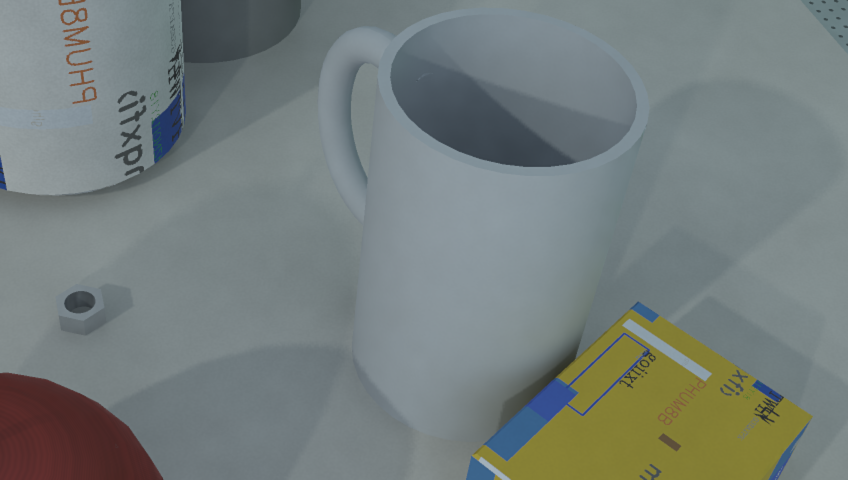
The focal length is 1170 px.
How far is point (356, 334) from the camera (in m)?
0.332
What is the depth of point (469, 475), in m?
0.289
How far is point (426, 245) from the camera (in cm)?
27.9
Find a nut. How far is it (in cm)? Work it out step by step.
Pixel: (81, 300)
Endpoints: (58, 313), (103, 306)
Size in the image = sqrt((103 - 58)^2 + (313 - 306)^2) = 46 px
True size ≈ 1.3 cm
Distance = focal length * true size / size in the image = 1170 * 1.3 / 46 = 33.1 cm
